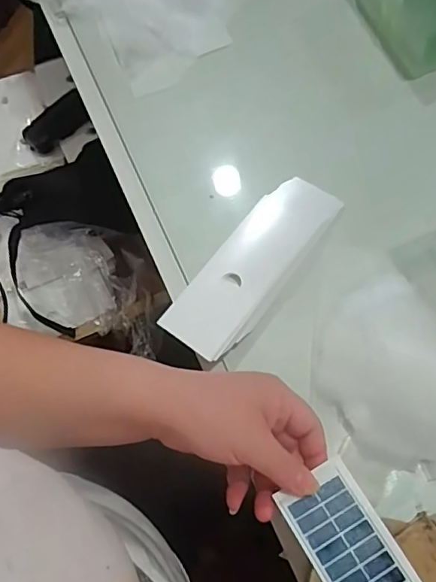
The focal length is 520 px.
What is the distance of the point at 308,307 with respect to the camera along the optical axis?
416 mm

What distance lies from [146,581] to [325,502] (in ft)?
0.45

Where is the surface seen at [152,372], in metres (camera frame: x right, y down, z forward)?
(-0.043, 0.054, 0.335)

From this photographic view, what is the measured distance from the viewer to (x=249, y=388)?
33.2 cm

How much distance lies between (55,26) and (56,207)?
9.15 inches

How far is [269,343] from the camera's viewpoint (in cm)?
41.1

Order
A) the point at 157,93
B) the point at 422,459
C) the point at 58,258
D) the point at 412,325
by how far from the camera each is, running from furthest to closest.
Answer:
the point at 58,258 > the point at 157,93 > the point at 412,325 > the point at 422,459

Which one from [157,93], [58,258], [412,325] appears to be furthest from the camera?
[58,258]

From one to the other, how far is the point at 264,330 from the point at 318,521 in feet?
0.50

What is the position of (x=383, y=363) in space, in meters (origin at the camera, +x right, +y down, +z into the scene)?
(0.128, 0.057, 0.392)

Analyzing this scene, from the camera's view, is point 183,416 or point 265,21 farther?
point 265,21

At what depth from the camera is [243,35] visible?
0.56 meters

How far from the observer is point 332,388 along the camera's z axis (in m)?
0.39

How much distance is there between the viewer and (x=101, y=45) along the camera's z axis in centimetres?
54.7

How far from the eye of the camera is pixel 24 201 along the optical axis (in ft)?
2.40

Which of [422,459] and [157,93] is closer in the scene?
[422,459]

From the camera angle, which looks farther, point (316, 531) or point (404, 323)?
point (404, 323)

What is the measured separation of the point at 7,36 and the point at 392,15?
3.202 ft

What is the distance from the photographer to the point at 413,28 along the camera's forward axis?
48.9 cm

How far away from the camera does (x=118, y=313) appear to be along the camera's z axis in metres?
0.66

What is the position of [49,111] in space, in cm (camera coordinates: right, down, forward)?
(-24.2, -25.5, 76.9)

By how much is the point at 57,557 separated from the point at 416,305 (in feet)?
1.04

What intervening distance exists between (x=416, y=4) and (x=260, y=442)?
42.4cm
